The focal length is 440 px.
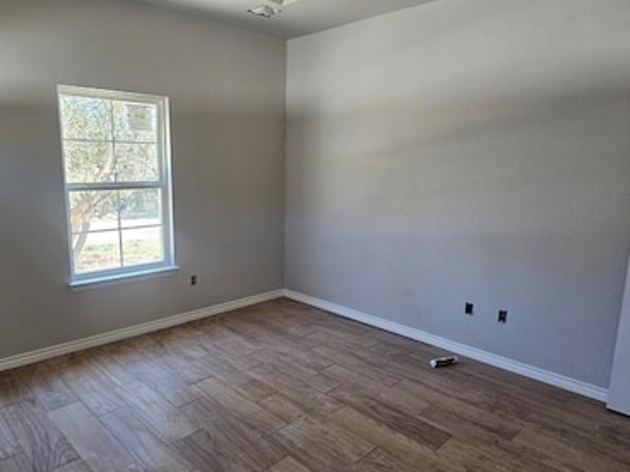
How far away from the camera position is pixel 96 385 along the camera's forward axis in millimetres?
2881

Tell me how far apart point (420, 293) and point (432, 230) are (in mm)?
554

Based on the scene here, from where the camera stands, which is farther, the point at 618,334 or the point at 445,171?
the point at 445,171

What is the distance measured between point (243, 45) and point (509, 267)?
3.06 m

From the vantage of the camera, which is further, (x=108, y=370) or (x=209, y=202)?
(x=209, y=202)

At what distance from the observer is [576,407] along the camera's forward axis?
290 centimetres

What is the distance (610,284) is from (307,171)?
2747mm

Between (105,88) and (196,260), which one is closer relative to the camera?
(105,88)

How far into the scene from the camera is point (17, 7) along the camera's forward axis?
2.83 meters

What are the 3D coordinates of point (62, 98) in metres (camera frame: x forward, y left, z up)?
(3.17, 1.88, 1.02)

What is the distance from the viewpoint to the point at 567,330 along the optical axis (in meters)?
3.10

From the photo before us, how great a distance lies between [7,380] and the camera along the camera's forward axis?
2.89 metres

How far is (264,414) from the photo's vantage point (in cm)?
265

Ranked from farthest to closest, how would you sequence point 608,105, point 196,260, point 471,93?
point 196,260 → point 471,93 → point 608,105

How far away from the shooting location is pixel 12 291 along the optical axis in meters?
3.01

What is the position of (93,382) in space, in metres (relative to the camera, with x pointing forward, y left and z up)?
(2.92, 1.52, -1.00)

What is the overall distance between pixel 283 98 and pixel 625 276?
3.34 m

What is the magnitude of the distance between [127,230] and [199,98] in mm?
1337

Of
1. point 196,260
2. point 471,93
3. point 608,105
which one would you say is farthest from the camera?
point 196,260

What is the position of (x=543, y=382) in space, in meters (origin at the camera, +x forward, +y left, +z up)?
(3.20, -1.58, -1.02)

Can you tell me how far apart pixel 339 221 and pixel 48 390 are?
2787 mm

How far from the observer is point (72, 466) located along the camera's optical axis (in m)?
2.13

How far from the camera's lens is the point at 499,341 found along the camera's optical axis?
3.41 m
